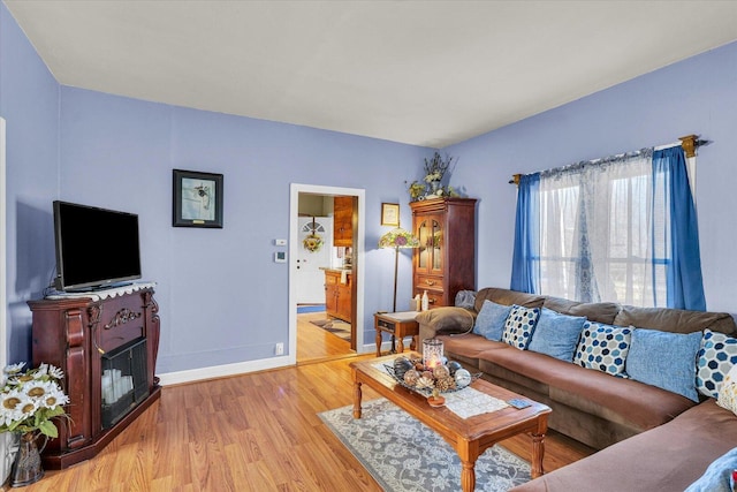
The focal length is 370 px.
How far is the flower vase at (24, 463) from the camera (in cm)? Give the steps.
Edge pixels: (26, 433), (26, 485)
Actual span ≈ 29.9 cm
Span in pixels = 485 − 433 = 52 px
Depth = focal length × actual span / span in pixels = 370 × 29.9 / 52 = 212.8 cm
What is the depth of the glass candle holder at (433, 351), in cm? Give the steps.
Edge pixels: (433, 338), (433, 369)
Actual span ≈ 20.4 cm
Span in pixels = 369 − 338 = 31 px
Depth = focal length × actual span / span in pixels = 370 × 20.4 / 31 = 243.5 cm
